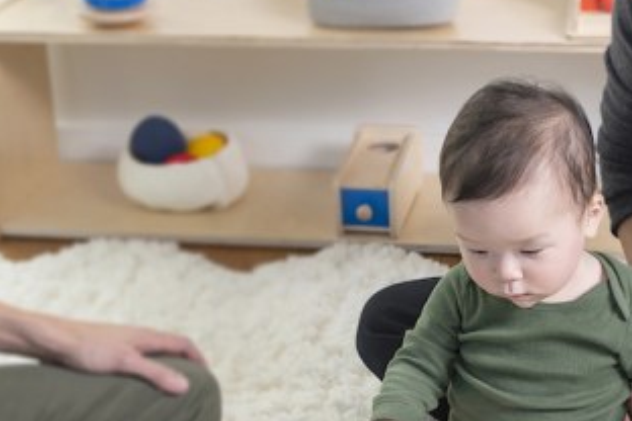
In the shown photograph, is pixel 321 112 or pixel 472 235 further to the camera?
pixel 321 112

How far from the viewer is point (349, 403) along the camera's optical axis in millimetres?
1877

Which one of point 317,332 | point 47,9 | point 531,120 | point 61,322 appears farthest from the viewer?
point 47,9

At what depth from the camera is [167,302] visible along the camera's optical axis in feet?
7.41

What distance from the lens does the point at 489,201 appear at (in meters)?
1.34

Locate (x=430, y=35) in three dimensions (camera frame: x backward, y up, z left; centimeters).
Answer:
(-230, 27, -18)

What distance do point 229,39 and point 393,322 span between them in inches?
30.3

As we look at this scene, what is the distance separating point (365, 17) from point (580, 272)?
0.98 m

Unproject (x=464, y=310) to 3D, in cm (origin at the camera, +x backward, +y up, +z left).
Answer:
(-150, -10, -15)

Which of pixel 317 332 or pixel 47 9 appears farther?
pixel 47 9

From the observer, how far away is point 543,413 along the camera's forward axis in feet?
4.81

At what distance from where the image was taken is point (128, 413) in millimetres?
1583

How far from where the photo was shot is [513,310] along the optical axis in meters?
1.45

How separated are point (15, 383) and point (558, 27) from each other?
114cm

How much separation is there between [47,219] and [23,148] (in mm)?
181

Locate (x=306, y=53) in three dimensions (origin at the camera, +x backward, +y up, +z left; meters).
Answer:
(-2.67, 0.28, 0.02)

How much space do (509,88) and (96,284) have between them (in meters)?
1.10

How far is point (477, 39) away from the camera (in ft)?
7.47

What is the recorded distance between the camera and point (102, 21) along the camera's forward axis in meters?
2.42

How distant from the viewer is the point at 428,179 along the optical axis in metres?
2.63

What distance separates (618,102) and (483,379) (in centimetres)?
41

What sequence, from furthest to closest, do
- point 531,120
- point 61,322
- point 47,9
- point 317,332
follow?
1. point 47,9
2. point 317,332
3. point 61,322
4. point 531,120

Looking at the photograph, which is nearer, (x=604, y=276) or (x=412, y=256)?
(x=604, y=276)
